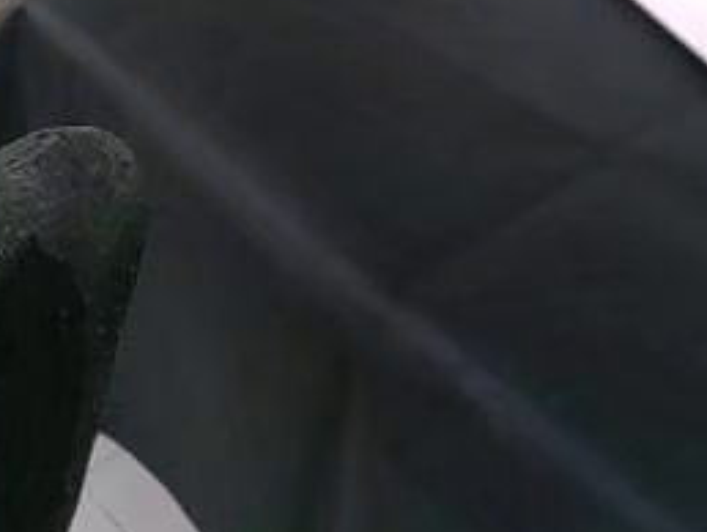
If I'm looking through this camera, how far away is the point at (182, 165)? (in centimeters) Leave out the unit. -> 27.7
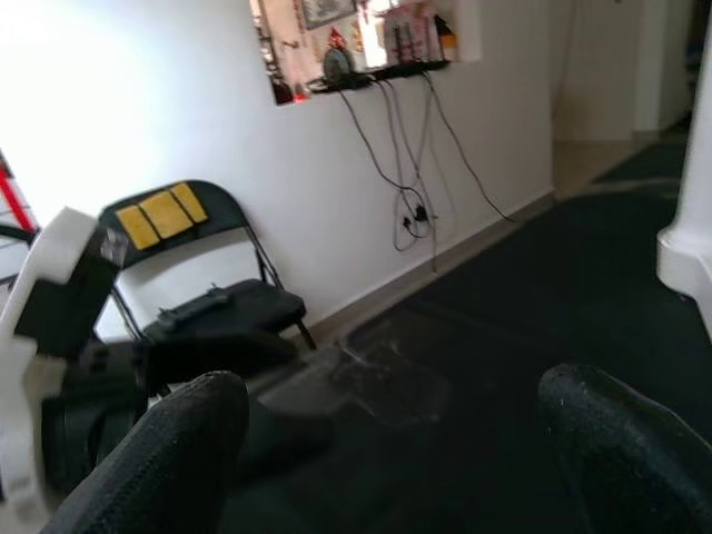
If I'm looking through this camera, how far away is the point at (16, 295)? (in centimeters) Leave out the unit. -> 14.4
